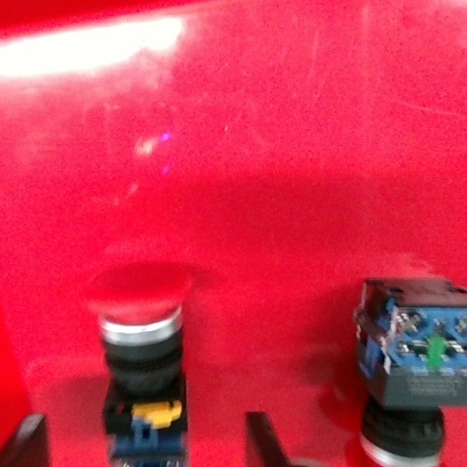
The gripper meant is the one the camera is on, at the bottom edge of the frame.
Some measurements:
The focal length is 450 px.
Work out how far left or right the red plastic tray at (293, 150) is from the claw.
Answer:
Taken left-right from the claw, the red plastic tray at (293, 150) is located 5 cm right.
